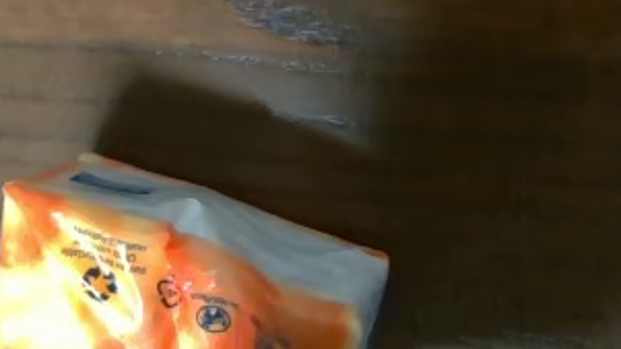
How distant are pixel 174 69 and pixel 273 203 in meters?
0.025

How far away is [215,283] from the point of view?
0.083 metres

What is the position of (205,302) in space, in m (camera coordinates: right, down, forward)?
(-0.013, 0.016, 0.083)

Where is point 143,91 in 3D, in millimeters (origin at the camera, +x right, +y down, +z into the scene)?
(-26, -13, 103)

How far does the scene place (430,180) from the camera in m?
0.096

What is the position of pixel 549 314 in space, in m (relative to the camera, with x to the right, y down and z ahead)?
(0.033, 0.020, 0.096)

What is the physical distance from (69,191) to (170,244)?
0.017 meters

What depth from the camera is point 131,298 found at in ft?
0.284

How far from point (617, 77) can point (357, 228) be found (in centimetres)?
3.9

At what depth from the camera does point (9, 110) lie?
0.357 ft

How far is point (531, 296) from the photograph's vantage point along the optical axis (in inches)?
3.78

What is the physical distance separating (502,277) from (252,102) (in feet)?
0.144

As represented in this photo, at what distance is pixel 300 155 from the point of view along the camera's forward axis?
0.326 ft

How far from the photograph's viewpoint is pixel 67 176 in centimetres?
9.5

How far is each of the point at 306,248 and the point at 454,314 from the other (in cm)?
2.4

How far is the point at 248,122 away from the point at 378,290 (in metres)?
0.031

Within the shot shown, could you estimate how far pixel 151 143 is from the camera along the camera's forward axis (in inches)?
4.11

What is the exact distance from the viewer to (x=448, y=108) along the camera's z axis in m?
0.093
